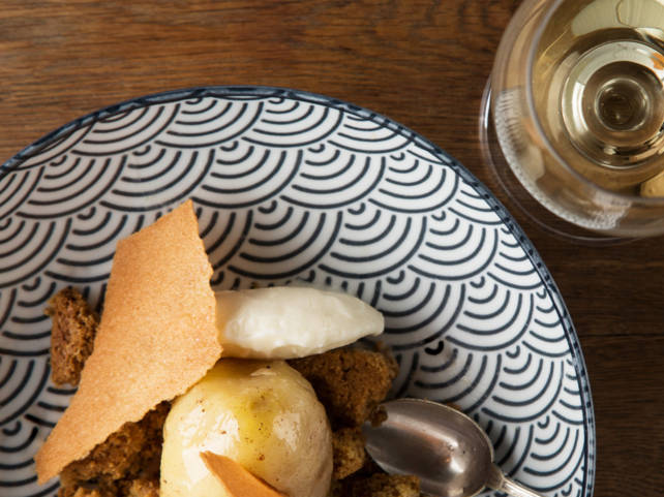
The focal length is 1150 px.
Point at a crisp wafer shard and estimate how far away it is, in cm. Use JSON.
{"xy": [142, 337], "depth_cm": 34.1}
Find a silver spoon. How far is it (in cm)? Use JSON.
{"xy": [473, 469], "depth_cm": 35.6}
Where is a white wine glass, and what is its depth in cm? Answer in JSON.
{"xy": [631, 95], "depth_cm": 36.0}
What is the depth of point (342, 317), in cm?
34.6
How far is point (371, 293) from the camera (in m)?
0.368
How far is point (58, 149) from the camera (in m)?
0.347
